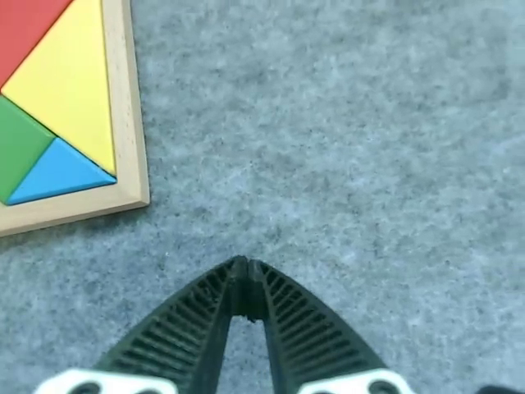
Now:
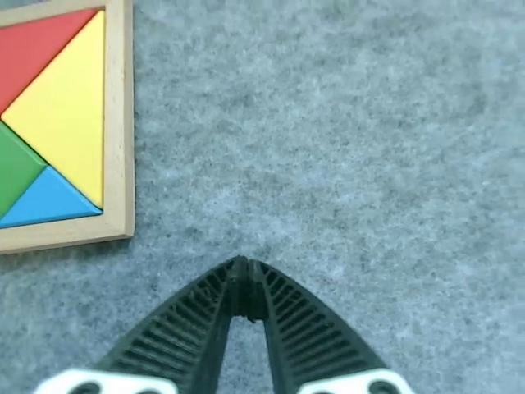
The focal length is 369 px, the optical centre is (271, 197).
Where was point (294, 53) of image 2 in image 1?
[311, 30]
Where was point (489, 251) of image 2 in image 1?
[506, 241]
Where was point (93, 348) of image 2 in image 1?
[99, 326]
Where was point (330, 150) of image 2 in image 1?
[346, 132]
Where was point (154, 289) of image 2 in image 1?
[161, 268]
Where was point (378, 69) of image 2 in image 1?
[399, 49]
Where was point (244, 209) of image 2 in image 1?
[255, 190]
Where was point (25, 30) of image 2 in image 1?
out of view
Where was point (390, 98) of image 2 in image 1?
[411, 80]
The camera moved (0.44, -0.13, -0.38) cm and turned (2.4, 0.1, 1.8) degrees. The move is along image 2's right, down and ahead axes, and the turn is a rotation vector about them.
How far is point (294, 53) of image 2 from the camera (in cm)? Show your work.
Match in image 1: (311, 30)
Lens distortion: small
Without the rotation = (311, 30) rotated by (-2.4, -0.1, -1.8) degrees = (305, 47)
Shift in x = 305 - 294 = 11 px
Pixels from centre = 305 - 271 = 34 px
Depth = (focal length × move right - pixels from centre × move ahead) / shift = (369 × 0.44 - 34 × (-0.38)) / 11 = (162.36 - (-12.92)) / 11 = 175.28 / 11 = 15.9 cm
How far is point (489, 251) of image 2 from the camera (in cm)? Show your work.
Match in image 1: (506, 241)
Lens distortion: small
Without the rotation = (506, 241) rotated by (-2.4, -0.1, -1.8) degrees = (508, 249)
Shift in x = 508 - 489 = 19 px
Pixels from centre = 508 - 271 = 237 px
Depth = (focal length × move right - pixels from centre × move ahead) / shift = (369 × 0.44 - 237 × (-0.38)) / 19 = (162.36 - (-90.06)) / 19 = 252.42 / 19 = 13.3 cm
